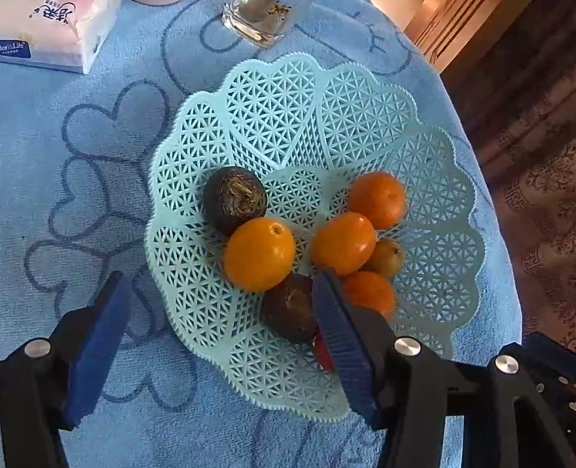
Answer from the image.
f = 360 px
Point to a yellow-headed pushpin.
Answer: no yellow-headed pushpin visible
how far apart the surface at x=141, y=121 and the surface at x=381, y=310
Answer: 19.3 cm
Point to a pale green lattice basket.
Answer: x=285, y=78
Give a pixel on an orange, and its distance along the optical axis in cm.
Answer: x=259, y=254, 18.3 cm
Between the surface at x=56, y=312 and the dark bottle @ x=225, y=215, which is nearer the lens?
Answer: no dark bottle in this image
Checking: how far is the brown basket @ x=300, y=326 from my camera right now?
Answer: brown basket not visible
